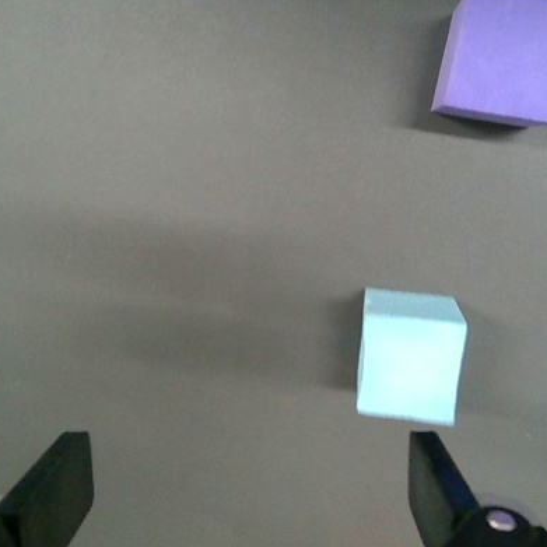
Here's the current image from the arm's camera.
Measured from the camera, the purple block at 514,55 is 27.9 cm away.
The blue block at 413,356 is roughly 5.9 cm across.
